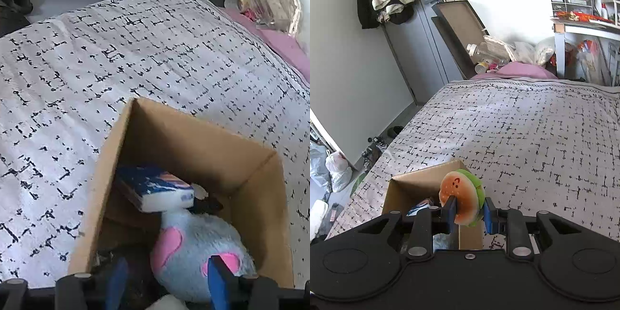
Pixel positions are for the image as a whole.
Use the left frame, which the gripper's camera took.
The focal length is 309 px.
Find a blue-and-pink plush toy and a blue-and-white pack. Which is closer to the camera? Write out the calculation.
Blue-and-pink plush toy: pixel (200, 244), depth ≈ 22.4 cm
Blue-and-white pack: pixel (155, 190), depth ≈ 25.3 cm
Compare the depths: 22.4 < 25.3
Closer: blue-and-pink plush toy
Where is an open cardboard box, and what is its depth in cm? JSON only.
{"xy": [254, 165], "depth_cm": 30.1}
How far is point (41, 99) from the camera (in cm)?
32.2
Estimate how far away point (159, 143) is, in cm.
29.2
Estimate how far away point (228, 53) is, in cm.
55.6
